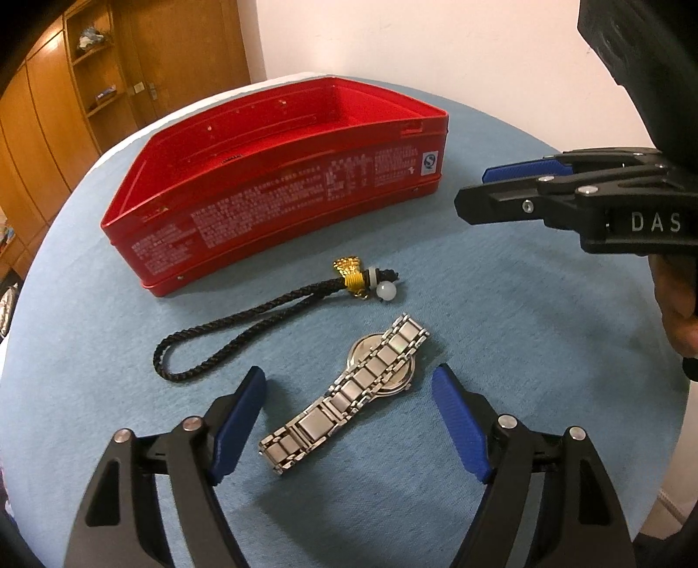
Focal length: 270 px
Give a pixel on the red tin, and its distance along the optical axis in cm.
(279, 206), 14 cm

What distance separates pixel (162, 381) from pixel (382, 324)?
12 cm.

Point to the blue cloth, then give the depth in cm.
(524, 306), 13 cm

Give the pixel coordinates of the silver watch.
(349, 398)

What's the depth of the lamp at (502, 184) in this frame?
Not in frame.

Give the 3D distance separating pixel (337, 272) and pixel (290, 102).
27 cm.

